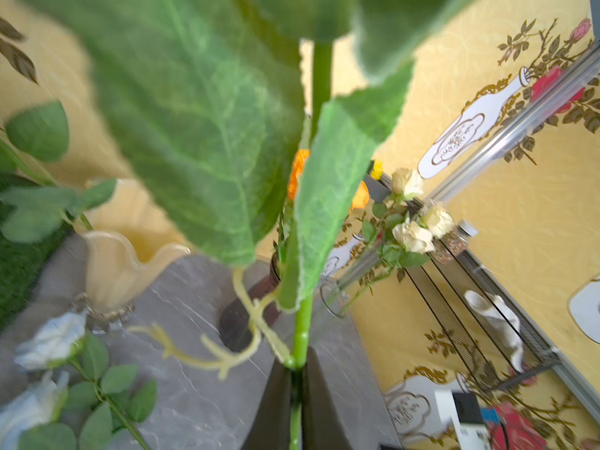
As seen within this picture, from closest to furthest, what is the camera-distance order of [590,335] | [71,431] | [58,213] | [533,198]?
1. [58,213]
2. [71,431]
3. [590,335]
4. [533,198]

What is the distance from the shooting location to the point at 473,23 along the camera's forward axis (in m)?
0.530

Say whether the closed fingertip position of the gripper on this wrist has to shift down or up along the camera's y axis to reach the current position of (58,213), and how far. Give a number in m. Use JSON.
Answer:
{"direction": "up", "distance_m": 0.057}

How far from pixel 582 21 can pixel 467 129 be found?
29.3cm

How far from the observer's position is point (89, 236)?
0.265 metres

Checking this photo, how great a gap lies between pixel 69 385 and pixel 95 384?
41 mm

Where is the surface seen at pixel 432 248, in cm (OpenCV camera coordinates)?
(26.1, 4.2, 50.5)

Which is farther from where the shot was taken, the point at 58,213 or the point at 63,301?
the point at 63,301

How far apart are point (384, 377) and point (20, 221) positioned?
892 millimetres

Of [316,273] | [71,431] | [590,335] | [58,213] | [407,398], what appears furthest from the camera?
[407,398]

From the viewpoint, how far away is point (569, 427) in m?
0.519

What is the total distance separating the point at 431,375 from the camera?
28.37 inches

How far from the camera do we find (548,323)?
1.892ft

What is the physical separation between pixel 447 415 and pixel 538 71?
0.794 m

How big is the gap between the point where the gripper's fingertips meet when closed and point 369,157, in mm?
74

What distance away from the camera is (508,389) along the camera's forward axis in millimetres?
596

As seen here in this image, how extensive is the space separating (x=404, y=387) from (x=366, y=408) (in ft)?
0.546

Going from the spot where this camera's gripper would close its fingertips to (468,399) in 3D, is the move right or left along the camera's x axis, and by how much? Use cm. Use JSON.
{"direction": "right", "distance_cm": 20.0}

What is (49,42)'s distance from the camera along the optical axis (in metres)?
0.372

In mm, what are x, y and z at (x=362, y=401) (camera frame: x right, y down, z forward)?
(160, 428, 670)

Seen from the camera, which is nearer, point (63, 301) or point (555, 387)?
point (63, 301)

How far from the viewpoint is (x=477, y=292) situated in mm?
608

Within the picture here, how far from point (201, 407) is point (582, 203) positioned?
89.3 cm

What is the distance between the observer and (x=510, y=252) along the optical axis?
66.4cm

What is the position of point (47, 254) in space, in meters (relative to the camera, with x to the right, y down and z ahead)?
(-0.422, 0.046, 0.404)

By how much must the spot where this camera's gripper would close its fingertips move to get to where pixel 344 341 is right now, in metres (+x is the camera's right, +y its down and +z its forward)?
(0.136, 0.284, 0.685)

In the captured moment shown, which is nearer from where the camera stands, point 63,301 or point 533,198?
point 63,301
